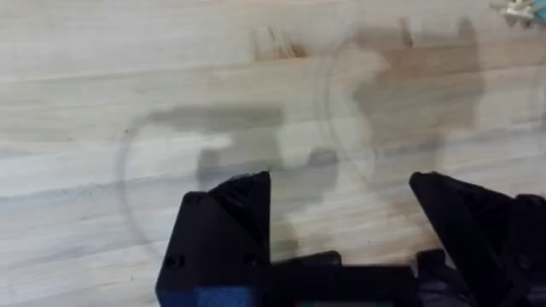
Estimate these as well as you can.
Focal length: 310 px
Operator: Tell me the distance from the camera to the spot at pixel (381, 221).
(1) 18.7 inches
(2) 10.1 inches
Robot: 1
Operator: Seen from the camera, which is farther off, the spot at pixel (334, 209) or the spot at pixel (79, 131)?
(1) the spot at pixel (334, 209)
(2) the spot at pixel (79, 131)
Robot: 1
Operator: So how far away from us is the spot at pixel (362, 51) in this picture?
(1) 17.7 inches
(2) 11.0 inches
(3) 28.5 inches
Robot: 1
Operator: What's the camera depth reading for the spot at pixel (473, 134)?
(1) 191.9 inches
(2) 19.3 inches
(3) 41.5 inches
(4) 89.2 inches
Robot: 2
